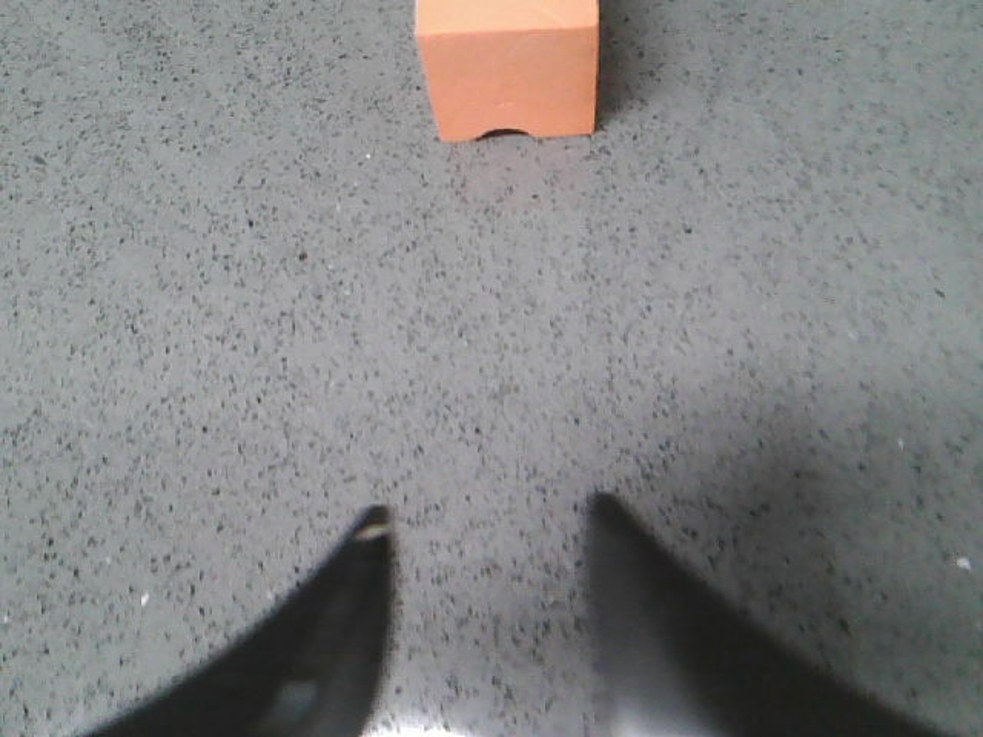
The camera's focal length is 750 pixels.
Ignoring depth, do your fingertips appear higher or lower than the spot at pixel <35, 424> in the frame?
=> lower
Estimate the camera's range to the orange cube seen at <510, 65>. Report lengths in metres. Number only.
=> 0.266
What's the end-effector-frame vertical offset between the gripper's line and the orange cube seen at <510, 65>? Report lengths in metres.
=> up by 0.072
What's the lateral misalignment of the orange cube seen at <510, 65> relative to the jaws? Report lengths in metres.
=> right by 0.007
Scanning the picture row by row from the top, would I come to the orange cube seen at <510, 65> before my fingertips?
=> yes
